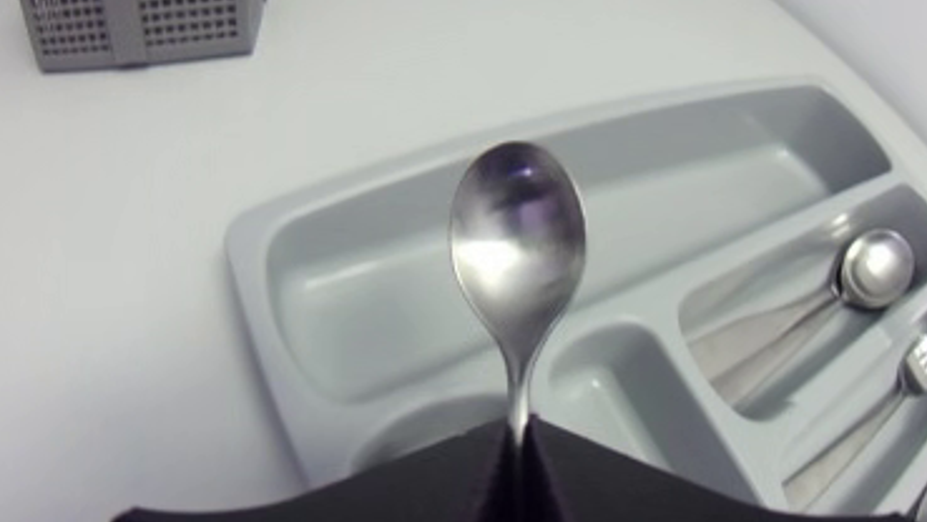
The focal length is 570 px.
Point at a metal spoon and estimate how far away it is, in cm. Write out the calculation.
Location: (516, 234)
Edge pixels: (466, 296), (571, 296)
Size in pixels = 571 - 466 = 105 px
Real size ≈ 1.9 cm
Distance from the camera = focal length * real size / size in pixels = 570 * 1.9 / 105 = 10.3 cm
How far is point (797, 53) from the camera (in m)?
0.482
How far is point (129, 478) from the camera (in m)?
0.154
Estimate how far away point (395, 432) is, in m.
0.161
